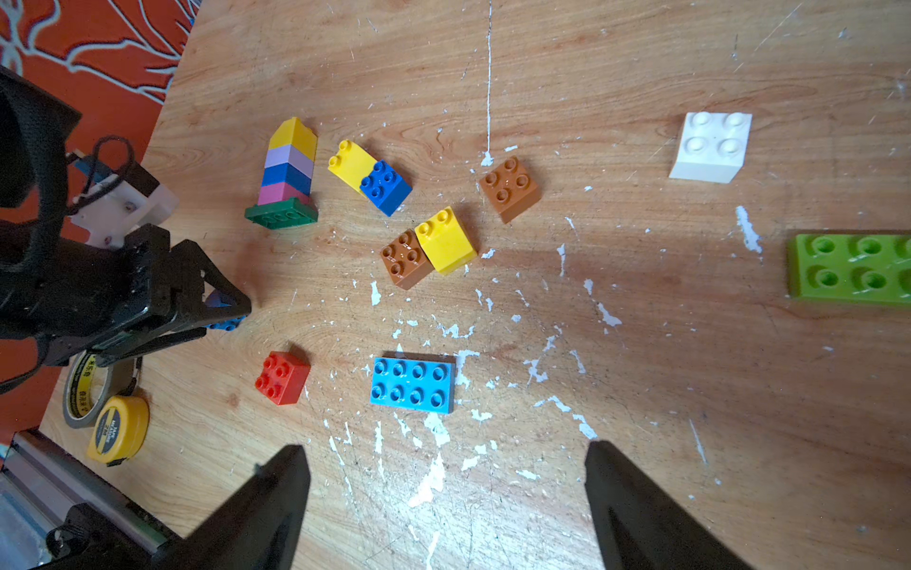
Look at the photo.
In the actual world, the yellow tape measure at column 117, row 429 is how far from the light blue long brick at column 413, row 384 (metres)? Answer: 0.333 metres
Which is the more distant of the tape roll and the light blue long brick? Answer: the tape roll
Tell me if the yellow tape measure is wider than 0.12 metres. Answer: no
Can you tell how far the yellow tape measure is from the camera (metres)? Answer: 0.325 metres
